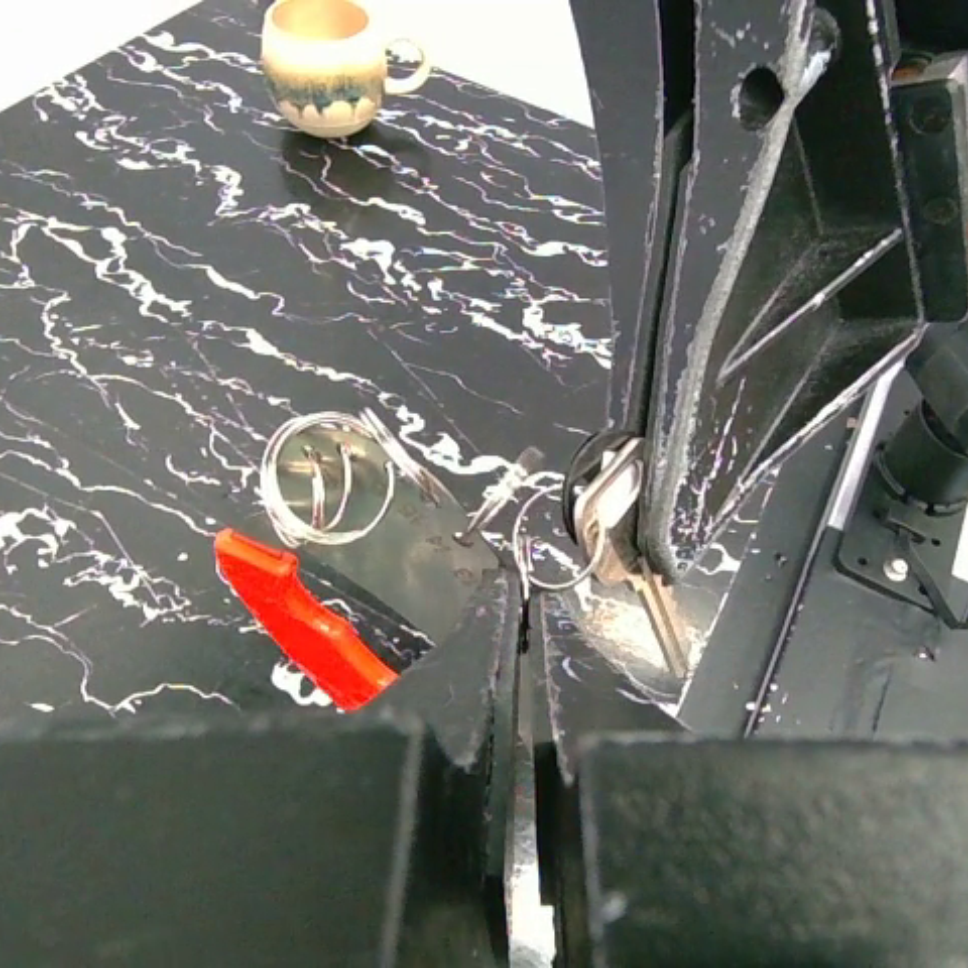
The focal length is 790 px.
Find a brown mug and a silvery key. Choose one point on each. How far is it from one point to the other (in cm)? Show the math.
Brown mug: pixel (323, 61), depth ≈ 61.2 cm
Silvery key: pixel (614, 491), depth ≈ 13.7 cm
Difference in the image plane ≈ 38.4 cm
Depth difference = 61.2 - 13.7 = 47.5 cm
Distance = √(difference in the image plane² + depth difference²) = √(38.4² + 47.5²) = 61.1 cm
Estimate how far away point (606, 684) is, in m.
0.092
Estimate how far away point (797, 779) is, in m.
0.033
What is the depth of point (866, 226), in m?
0.153
